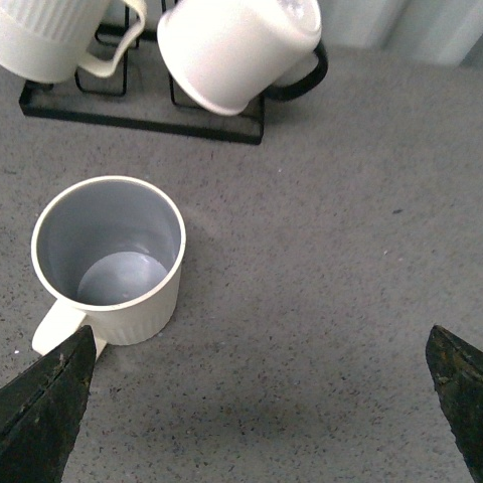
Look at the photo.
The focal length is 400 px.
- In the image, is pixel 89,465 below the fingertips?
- Yes.
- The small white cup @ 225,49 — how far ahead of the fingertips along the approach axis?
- Moving straight along its axis, the tool tip reaches the level of the small white cup @ 225,49 after 0.222m.
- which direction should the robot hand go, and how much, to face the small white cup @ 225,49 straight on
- Centering the claw on the small white cup @ 225,49 means moving it 0.005m to the left and 0.050m up.
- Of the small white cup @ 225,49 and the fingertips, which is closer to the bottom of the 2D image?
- The fingertips are closer to the bottom edge than the small white cup @ 225,49.
